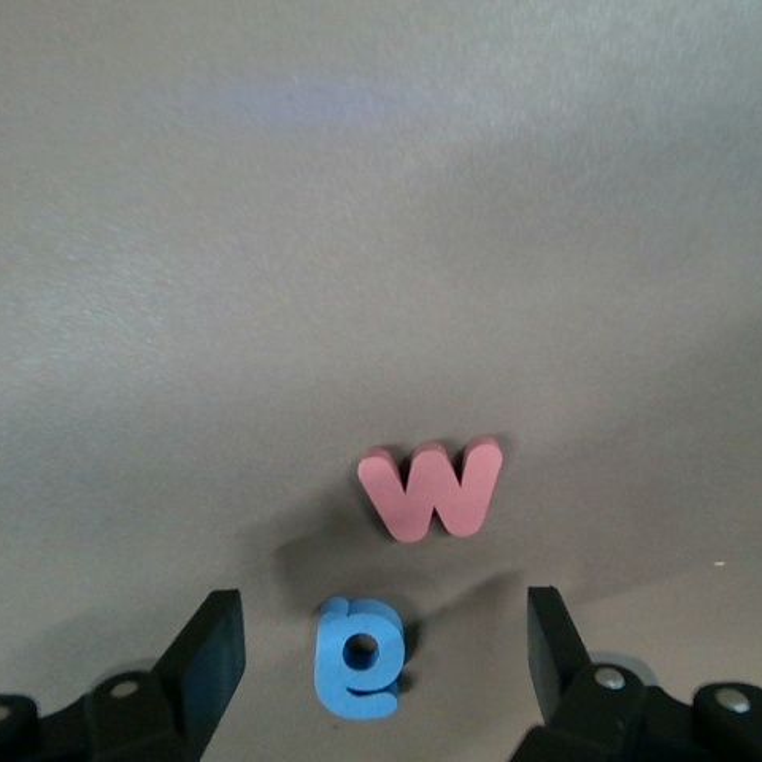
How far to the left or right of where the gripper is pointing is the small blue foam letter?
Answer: Left: 0.7 centimetres
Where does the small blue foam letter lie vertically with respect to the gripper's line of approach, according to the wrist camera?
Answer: Down: 1.5 centimetres
